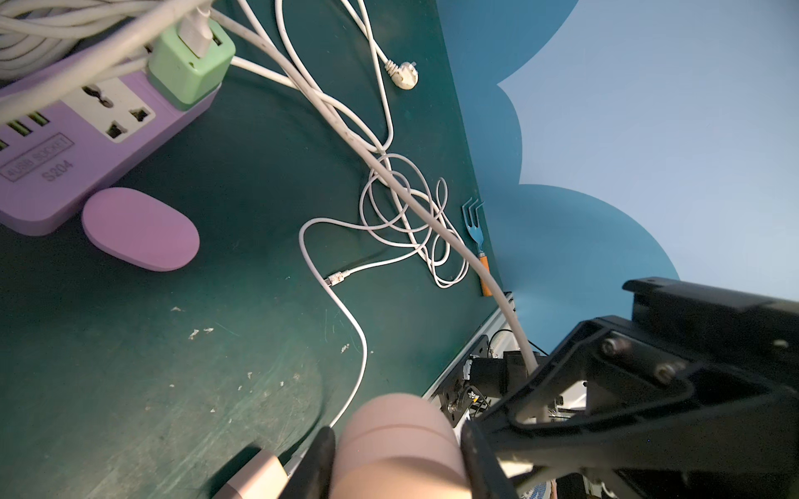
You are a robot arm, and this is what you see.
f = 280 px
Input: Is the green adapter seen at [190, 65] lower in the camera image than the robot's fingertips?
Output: no
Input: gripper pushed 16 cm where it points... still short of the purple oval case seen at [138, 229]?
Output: no
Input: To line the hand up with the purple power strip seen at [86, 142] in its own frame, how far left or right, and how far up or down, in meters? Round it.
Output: left: 0.17 m, then up: 0.08 m
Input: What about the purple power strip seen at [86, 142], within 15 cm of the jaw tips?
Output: no
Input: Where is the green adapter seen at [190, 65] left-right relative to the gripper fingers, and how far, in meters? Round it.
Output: left: 0.12 m
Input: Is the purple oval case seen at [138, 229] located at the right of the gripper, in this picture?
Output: no
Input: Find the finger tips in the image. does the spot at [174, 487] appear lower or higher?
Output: lower
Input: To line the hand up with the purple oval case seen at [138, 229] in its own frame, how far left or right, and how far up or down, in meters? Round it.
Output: left: 0.16 m, then up: 0.03 m
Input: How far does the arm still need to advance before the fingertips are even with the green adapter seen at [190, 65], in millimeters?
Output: roughly 140 mm
